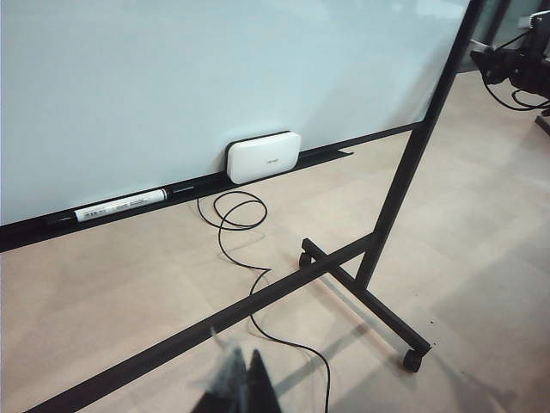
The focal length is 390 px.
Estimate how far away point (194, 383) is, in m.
1.020
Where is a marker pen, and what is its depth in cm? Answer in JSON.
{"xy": [121, 206], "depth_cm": 47.9}
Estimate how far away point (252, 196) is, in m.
1.745
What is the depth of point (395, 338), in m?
1.223
